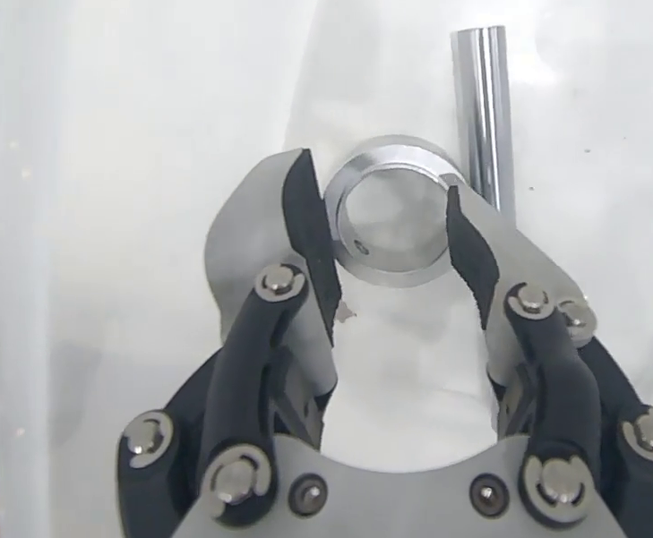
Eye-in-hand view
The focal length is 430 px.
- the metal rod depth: 124mm
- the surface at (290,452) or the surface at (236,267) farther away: the surface at (236,267)
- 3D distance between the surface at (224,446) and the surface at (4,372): 170mm
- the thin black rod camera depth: no thin black rod in view
